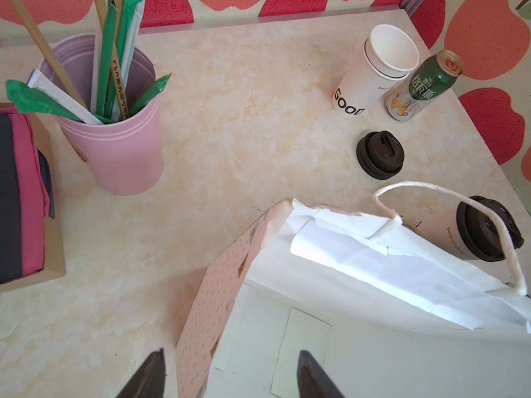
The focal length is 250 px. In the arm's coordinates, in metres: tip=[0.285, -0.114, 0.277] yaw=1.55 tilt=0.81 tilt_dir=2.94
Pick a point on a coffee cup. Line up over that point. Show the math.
Coffee cup: at (477, 232)
Going straight down, the gripper lands at: (191, 324)
Gap right in the image: about 0.386 m
Gap up in the image: about 0.110 m
Image right, in the arm's axes = (cos(yaw), sin(yaw)) = (cos(1.55), sin(1.55)) = (0.021, 1.000)
Image up, in the arm's axes = (-sin(yaw), cos(yaw)) = (-1.000, 0.021)
Move = gap right * image right + gap up * image up = 0.386 * (0.021, 1.000) + 0.110 * (-1.000, 0.021) = (-0.102, 0.388) m
Goal = tip + move = (0.285, -0.114) + (-0.102, 0.388) = (0.183, 0.274) m
Distance to move = sqrt((-0.102)^2 + 0.388^2) = 0.401 m
Lined up to begin with (within 0.02 m)? 0.401 >= 0.02, so no
